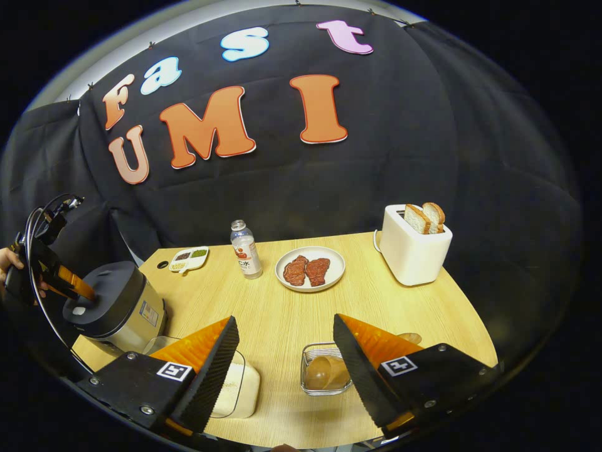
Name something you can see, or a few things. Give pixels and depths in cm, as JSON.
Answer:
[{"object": "wooden table", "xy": [279, 314], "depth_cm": 42.8}, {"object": "black cloth wall", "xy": [379, 169], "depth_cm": 67.9}]

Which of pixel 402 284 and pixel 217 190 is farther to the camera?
pixel 217 190

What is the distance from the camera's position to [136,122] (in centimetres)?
52.4

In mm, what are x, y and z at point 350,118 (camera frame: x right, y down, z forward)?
(180, -419, 591)

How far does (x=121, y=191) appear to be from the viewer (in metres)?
0.69

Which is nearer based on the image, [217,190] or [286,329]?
[286,329]

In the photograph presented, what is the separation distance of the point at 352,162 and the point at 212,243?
0.70 m

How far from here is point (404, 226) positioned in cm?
44.1

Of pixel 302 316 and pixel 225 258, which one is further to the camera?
pixel 225 258

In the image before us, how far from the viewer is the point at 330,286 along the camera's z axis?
0.50 m

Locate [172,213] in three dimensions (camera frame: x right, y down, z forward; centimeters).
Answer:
(-57.3, -6.7, 77.2)

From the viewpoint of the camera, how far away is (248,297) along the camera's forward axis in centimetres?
49.3

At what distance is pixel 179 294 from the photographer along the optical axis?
0.51 metres

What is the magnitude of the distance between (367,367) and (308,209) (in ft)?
2.32

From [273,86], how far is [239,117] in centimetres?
17.6

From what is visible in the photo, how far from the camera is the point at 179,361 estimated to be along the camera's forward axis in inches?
2.63

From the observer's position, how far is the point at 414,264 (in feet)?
1.35

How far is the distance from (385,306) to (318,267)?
231 millimetres
